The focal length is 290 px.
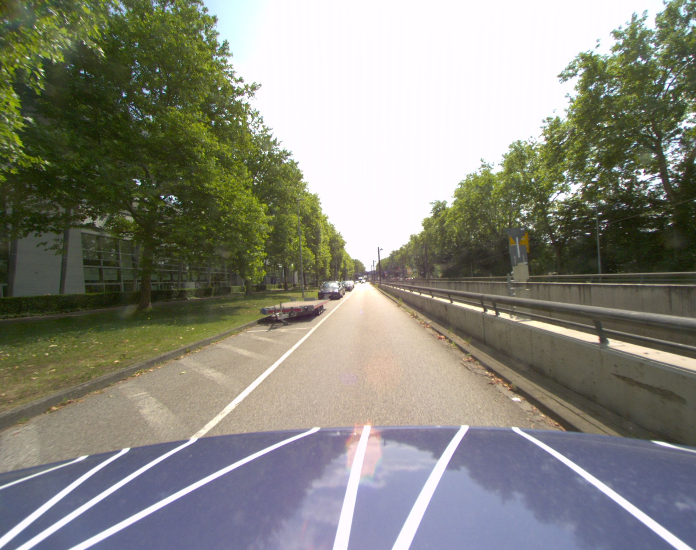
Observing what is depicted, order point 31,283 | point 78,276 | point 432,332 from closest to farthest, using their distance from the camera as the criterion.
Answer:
point 432,332, point 31,283, point 78,276

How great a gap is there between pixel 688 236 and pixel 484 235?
101 ft

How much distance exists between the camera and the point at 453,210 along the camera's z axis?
3663 centimetres

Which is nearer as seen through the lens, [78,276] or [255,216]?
[255,216]

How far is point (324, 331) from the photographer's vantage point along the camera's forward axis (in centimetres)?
966

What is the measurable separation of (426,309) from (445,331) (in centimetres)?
343

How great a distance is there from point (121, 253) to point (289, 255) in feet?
86.1

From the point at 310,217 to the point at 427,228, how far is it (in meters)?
44.4

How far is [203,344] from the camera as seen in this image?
7973 millimetres

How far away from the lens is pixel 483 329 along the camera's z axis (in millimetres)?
5556

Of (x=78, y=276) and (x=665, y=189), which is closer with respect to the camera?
(x=665, y=189)

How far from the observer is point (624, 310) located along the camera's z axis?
10570 mm

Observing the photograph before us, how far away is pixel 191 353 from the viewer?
282 inches

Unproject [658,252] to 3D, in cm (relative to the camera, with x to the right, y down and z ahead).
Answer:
(2260, -160, 1938)

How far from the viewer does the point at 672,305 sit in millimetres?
8791

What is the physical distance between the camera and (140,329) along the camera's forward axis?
10562 millimetres

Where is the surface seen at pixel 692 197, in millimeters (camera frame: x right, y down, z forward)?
(21745, -4907, 16780)

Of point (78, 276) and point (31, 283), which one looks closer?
point (31, 283)

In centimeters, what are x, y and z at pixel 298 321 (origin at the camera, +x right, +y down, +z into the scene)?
(-205, 200, 1265)

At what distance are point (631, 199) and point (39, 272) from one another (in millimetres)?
52324

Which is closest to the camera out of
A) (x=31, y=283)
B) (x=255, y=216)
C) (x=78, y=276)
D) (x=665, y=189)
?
(x=255, y=216)

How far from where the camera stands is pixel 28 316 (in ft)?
57.5

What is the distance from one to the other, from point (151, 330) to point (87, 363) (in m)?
4.06
